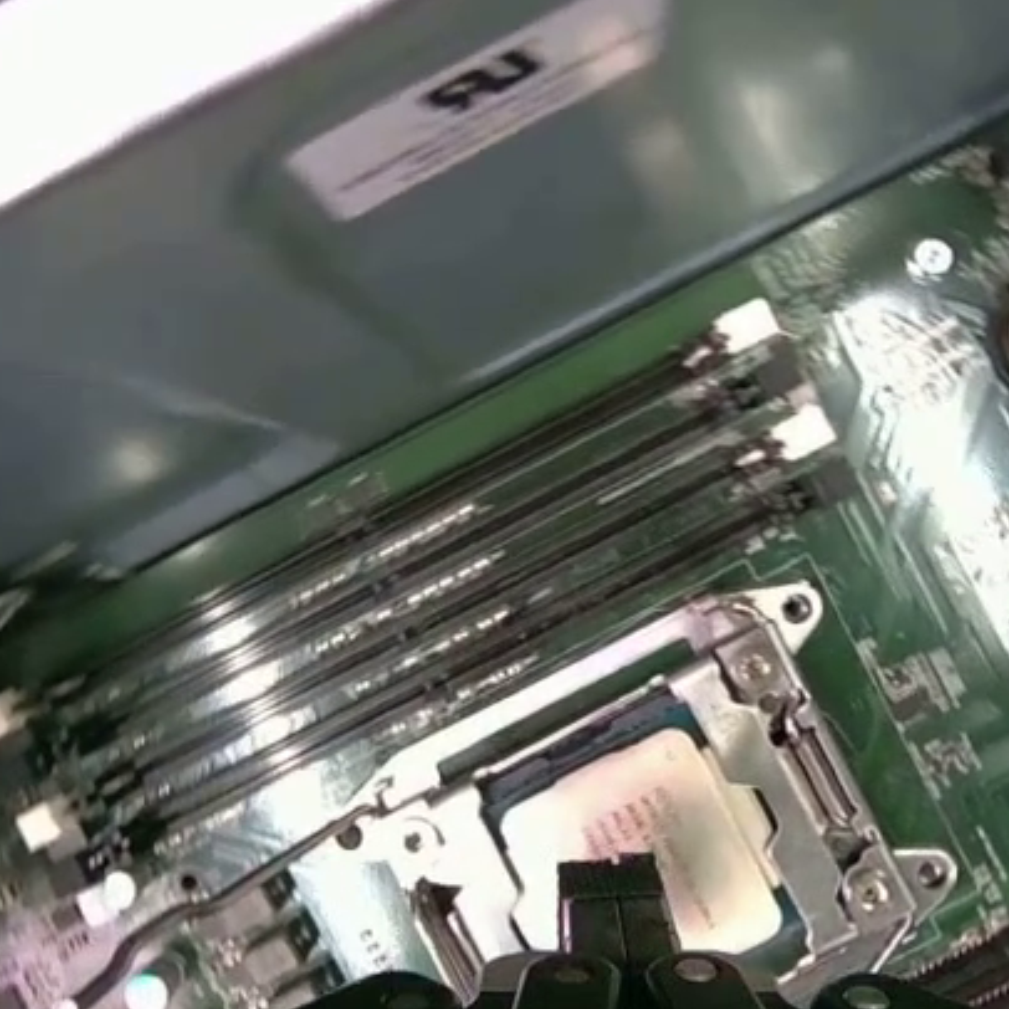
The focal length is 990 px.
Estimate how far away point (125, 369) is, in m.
0.093
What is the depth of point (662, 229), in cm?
14.5
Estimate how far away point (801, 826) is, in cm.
17.8
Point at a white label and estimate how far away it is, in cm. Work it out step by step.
Location: (590, 45)
Opposite edges: (312, 189), (666, 4)
Size in pixels = sqrt((666 - 312)**2 + (189 - 4)**2) = 399 px
True size ~ 3.0 cm
Depth = focal length * true size / size in pixels = 990 * 3.0 / 399 = 7.4 cm
